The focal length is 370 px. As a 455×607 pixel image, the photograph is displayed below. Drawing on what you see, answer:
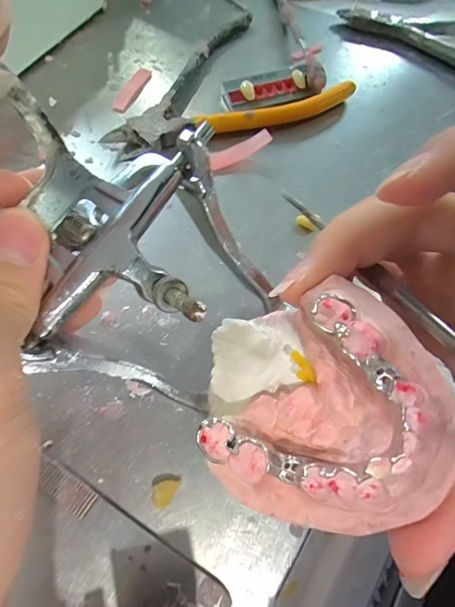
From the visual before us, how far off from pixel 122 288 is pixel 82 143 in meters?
0.097

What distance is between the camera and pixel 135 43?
0.246 metres

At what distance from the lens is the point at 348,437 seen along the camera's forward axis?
91 mm

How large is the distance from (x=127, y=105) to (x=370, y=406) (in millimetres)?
217

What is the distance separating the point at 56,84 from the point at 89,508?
23.8 cm

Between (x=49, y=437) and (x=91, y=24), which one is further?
(x=91, y=24)

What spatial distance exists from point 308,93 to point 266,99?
2.7cm

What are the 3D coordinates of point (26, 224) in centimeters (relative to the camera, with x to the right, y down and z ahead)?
(-5.7, -2.3, 10.4)

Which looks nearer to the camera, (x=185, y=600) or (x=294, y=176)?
(x=185, y=600)

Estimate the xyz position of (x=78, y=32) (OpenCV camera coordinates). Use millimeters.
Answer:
(-101, -183, 249)

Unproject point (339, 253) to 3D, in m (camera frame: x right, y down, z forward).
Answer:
(0.031, -0.014, 0.103)

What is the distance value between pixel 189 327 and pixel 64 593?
0.107 m

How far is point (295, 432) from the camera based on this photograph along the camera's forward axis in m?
0.098

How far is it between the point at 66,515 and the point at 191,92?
0.234m

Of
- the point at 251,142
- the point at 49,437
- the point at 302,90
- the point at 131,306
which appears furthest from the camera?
the point at 302,90

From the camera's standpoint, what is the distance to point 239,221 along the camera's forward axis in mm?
192

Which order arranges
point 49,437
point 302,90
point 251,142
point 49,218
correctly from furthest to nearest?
point 302,90 > point 251,142 > point 49,437 > point 49,218

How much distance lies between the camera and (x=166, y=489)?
0.140 meters

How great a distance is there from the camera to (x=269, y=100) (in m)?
0.225

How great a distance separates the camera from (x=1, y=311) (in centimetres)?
8.8

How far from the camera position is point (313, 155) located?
212 mm

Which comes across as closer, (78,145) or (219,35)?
(78,145)

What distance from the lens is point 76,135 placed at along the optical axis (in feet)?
0.697
